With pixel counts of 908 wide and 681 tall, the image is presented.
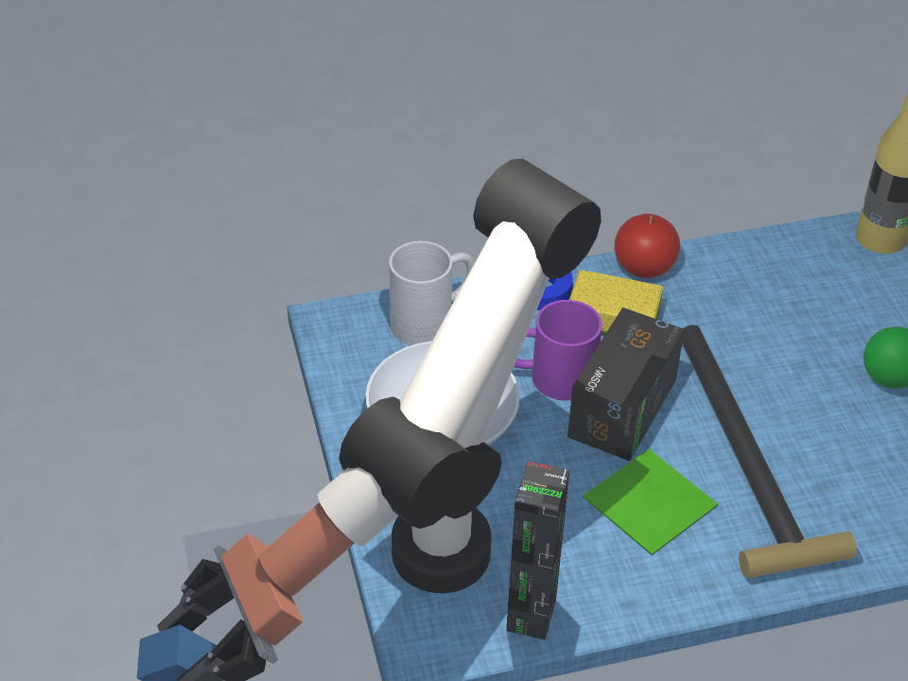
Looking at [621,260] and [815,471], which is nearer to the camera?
[815,471]

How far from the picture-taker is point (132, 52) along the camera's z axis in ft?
12.049

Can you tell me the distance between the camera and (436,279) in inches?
64.32

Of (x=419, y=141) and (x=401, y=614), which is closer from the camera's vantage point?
(x=401, y=614)

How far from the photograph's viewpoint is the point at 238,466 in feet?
9.073

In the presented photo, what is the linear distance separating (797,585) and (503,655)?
29.6 centimetres

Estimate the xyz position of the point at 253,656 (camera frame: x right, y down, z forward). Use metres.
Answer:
(-0.156, 0.246, 1.196)

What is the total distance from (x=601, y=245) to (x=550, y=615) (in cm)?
184.1

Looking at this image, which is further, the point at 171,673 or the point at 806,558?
the point at 806,558

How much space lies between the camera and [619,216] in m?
3.272

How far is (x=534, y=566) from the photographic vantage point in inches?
53.26

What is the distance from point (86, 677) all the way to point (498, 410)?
3.771ft

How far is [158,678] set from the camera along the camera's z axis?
1.229 m

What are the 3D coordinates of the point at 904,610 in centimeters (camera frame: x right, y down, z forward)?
(75.2, 45.1, 256.6)

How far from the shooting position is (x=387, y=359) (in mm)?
1626

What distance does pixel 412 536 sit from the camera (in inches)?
57.74

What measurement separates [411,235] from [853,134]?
1.059 m
